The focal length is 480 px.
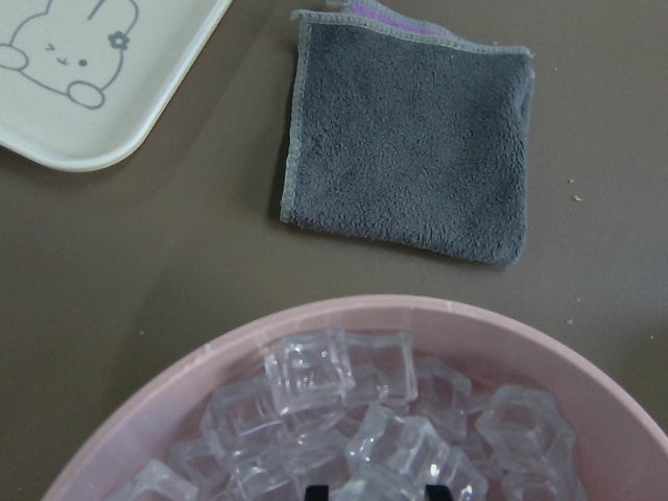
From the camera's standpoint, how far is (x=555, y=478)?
157 millimetres

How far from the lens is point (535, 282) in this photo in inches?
9.81

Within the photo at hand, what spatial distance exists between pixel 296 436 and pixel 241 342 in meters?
0.047

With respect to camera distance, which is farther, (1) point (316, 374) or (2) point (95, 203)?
(2) point (95, 203)

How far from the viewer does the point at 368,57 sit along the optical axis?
0.251 m

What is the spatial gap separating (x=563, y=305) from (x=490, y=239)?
0.182ft

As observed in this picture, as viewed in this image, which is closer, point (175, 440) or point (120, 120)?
point (175, 440)

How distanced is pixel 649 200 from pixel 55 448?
1.054ft

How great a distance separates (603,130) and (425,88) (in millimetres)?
111

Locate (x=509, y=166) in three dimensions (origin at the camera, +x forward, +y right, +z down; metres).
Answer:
(0.242, 0.088, -0.041)

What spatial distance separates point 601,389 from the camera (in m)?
0.140

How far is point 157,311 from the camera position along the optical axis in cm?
21.8

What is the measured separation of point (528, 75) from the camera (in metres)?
0.262

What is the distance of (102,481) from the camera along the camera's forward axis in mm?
128

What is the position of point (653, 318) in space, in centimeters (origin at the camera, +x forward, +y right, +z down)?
(25.5, 16.9, 3.7)

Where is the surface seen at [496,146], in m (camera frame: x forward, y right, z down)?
(0.245, 0.082, -0.052)

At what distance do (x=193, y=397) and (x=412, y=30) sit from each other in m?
0.216

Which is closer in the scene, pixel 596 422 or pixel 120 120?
pixel 596 422

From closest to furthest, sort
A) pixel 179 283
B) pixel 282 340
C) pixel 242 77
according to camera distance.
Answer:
pixel 282 340, pixel 179 283, pixel 242 77

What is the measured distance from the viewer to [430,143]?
246 mm

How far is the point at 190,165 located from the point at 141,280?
0.060 m

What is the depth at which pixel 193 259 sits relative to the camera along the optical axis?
8.89 inches

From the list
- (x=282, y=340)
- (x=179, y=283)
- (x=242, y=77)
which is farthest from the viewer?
(x=242, y=77)
